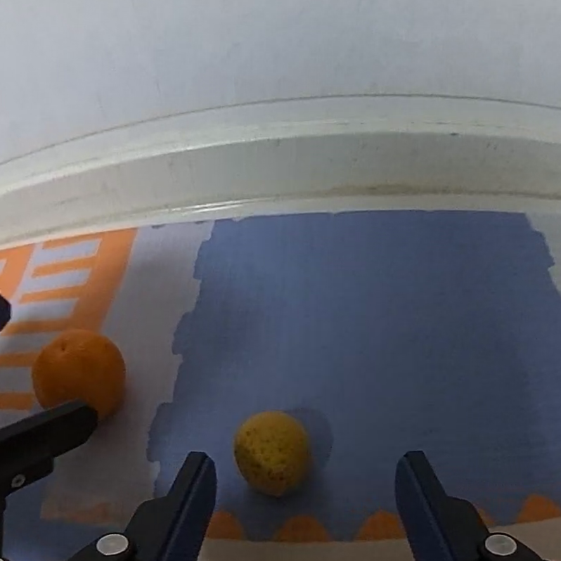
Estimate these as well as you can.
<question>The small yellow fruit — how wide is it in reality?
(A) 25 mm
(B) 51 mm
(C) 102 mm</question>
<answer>(A)</answer>
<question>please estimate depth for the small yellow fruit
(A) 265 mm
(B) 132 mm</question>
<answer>(B)</answer>
